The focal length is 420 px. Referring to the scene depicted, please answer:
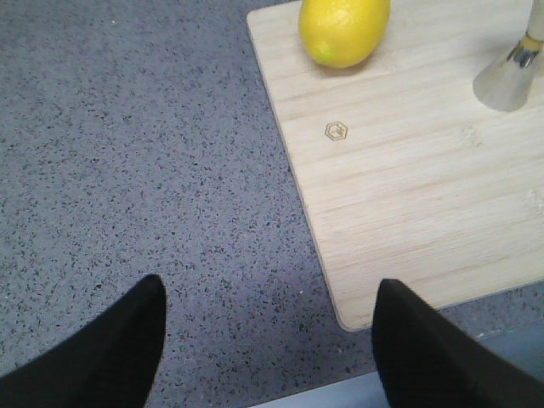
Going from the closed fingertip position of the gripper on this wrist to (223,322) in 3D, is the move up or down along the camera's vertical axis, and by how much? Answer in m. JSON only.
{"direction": "down", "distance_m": 0.058}

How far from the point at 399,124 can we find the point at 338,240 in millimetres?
107

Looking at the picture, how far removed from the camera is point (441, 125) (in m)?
0.32

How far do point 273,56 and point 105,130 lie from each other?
15.2 centimetres

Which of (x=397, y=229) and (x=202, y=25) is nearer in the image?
(x=397, y=229)

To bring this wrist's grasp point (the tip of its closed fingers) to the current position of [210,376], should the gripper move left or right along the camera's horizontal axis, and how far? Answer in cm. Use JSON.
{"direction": "left", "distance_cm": 3.9}

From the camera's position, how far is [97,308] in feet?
0.95

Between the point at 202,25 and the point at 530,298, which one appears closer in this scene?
the point at 530,298

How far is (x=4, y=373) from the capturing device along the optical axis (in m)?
0.27

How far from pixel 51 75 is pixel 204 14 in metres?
0.15

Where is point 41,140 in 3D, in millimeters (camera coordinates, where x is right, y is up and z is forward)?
(-190, 38, 347)

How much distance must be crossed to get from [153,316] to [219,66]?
1.005 ft

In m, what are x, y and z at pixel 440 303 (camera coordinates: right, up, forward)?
(0.106, -0.074, 0.267)

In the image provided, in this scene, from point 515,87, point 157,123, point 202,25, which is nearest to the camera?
point 515,87

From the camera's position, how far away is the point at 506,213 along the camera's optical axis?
29.1 cm

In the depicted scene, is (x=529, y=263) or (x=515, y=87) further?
(x=515, y=87)

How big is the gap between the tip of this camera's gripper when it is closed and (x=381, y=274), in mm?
175

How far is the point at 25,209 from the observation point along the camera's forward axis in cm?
32.1

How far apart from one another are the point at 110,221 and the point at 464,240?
0.25 metres

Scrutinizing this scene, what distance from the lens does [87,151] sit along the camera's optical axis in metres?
0.34

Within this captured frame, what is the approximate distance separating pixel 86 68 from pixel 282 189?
212 millimetres

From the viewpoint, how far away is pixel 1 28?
40.1 centimetres

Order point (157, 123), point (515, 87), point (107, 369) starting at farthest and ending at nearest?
point (157, 123)
point (515, 87)
point (107, 369)

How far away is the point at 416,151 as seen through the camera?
0.31 metres

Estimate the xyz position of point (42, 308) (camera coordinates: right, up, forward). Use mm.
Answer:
(-158, -83, 290)

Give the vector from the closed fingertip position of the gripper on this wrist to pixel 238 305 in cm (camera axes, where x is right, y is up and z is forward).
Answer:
(-2.3, -4.8, 17.0)

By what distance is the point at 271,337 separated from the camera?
27.7 cm
